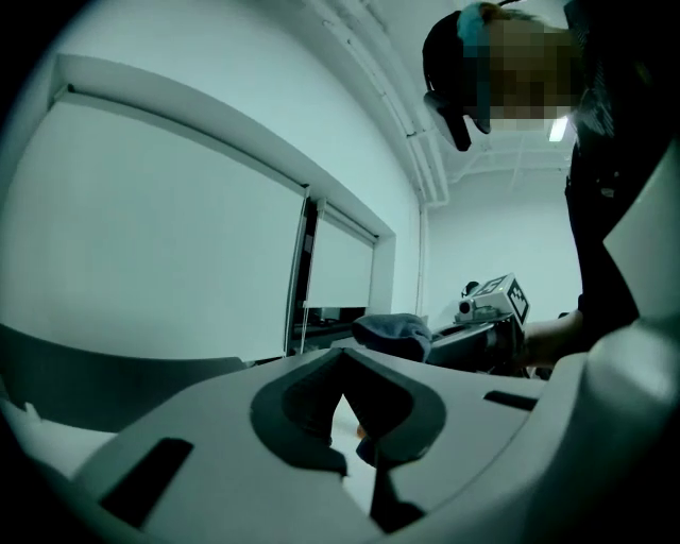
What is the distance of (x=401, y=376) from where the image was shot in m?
0.07

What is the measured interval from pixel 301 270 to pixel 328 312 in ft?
1.49

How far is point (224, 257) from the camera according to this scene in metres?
0.49

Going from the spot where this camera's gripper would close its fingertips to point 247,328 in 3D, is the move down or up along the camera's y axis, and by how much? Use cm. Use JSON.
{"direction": "down", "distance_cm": 16.9}

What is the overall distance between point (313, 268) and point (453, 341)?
805mm

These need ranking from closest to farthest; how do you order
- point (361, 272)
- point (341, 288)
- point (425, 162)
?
1. point (341, 288)
2. point (361, 272)
3. point (425, 162)

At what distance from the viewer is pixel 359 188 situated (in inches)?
35.43

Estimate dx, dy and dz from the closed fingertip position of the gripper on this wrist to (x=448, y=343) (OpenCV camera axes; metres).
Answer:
(0.115, 0.028, 0.043)

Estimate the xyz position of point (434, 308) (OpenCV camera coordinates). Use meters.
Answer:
(1.441, 0.570, 2.239)

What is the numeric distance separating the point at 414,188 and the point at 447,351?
2.66 meters

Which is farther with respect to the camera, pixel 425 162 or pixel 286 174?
pixel 425 162

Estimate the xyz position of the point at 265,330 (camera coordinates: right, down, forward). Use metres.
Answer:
(-0.316, 0.249, 0.615)

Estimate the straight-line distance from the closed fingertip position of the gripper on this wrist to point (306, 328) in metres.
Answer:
0.91

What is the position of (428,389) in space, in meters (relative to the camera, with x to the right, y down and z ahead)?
(0.039, 0.052, 0.056)

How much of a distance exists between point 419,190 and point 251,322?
2732mm

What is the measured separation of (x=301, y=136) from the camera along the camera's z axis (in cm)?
54.8

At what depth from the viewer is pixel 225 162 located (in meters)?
0.46

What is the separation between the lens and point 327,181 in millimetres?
739

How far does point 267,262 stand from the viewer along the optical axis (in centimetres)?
62.8

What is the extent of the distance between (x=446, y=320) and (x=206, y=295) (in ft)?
8.91

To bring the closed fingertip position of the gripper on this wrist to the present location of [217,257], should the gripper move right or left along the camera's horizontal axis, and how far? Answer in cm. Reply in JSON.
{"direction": "left", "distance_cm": 43.0}

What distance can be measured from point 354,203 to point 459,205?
240.0cm

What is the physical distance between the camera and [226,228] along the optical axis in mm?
493

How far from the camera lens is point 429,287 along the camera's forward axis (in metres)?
2.33

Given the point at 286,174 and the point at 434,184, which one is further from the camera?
the point at 434,184

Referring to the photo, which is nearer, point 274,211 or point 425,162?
point 274,211

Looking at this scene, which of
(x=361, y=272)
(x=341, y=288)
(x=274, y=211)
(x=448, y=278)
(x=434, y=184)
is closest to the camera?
(x=274, y=211)
